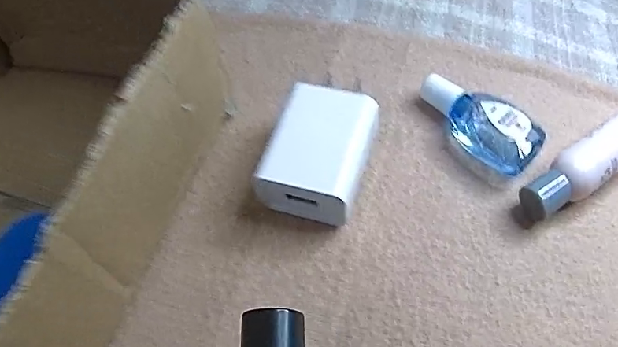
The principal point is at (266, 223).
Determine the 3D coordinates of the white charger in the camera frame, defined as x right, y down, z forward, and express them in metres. [0.015, -0.028, 0.169]
